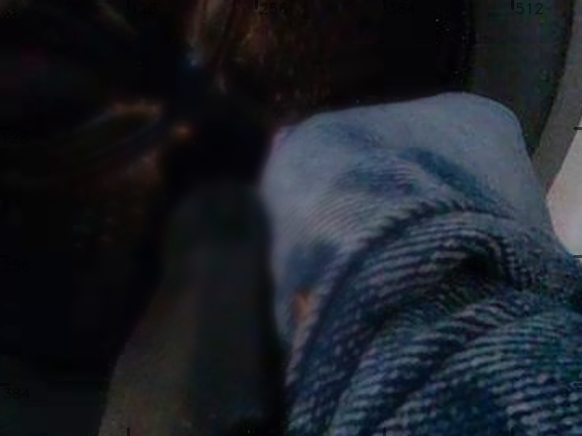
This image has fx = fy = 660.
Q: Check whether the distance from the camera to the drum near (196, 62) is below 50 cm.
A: Nope.
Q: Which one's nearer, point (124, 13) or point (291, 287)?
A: Point (291, 287).
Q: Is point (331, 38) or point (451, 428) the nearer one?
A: Point (451, 428).
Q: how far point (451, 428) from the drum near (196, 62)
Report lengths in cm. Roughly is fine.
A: Around 71 cm.
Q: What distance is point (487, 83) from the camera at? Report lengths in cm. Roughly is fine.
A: Around 38 cm.
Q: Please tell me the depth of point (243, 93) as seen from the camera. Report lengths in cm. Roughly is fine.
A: Around 71 cm.
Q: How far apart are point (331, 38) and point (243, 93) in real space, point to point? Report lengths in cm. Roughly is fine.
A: Around 12 cm.
